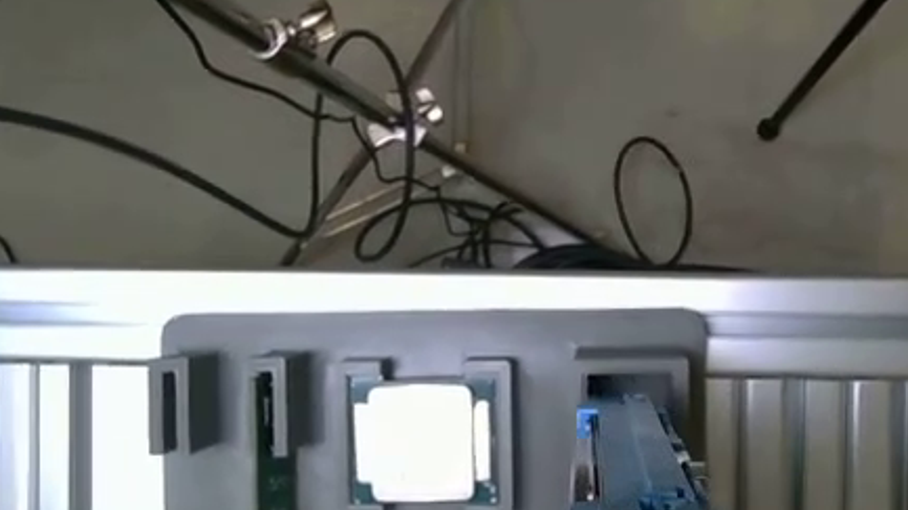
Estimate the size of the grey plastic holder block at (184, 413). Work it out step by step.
Actual size ≈ 3.4 cm
Edge pixels: (184, 355), (184, 450)
Size in pixels = 450 − 355 = 95 px
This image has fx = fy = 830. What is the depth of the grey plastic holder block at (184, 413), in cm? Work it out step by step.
Depth = focal length × actual size ÷ size in pixels = 830 × 3.4 ÷ 95 = 29.7 cm
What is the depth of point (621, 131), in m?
1.13
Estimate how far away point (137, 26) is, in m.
1.17
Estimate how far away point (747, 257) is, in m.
1.11
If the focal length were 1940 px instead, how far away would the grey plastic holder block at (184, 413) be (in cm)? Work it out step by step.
Depth = focal length × actual size ÷ size in pixels = 1940 × 3.4 ÷ 95 = 69.4 cm
